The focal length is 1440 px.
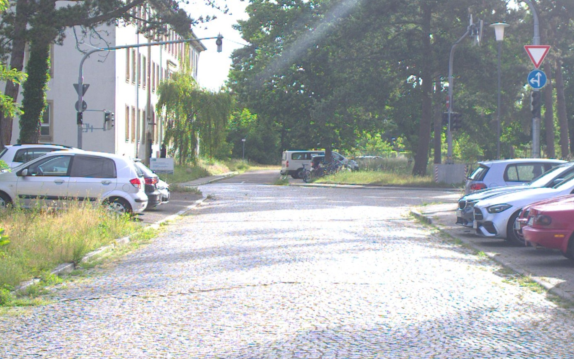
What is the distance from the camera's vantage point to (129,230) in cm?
2526

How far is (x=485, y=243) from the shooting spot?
2583 cm

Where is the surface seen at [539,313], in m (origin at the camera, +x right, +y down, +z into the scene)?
(2.58, 1.37, 14.72)

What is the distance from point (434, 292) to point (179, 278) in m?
3.29

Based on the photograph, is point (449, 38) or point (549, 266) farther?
point (449, 38)

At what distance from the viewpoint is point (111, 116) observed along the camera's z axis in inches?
3096

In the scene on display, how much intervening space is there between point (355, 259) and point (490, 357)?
9431 mm

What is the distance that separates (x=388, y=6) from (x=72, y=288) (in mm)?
55946

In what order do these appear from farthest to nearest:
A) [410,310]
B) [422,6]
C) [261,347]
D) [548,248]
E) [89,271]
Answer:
[422,6]
[548,248]
[89,271]
[410,310]
[261,347]

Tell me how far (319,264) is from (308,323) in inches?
253

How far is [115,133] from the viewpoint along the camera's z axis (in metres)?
78.6

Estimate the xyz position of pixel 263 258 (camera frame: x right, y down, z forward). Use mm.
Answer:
(-341, 1124, 20671)

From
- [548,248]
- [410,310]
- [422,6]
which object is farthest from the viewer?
[422,6]

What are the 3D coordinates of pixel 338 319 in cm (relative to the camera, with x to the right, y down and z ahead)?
(48, 128, 1317)

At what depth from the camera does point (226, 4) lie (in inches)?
1935

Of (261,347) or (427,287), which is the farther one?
(427,287)

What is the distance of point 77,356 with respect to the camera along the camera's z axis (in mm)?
10956

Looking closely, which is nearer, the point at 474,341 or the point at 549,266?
the point at 474,341

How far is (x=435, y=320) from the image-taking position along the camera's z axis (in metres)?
13.5

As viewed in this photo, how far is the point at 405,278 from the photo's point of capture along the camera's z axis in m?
18.0

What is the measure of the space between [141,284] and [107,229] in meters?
6.29

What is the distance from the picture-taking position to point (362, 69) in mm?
74160

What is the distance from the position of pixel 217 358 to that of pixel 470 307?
16.0ft
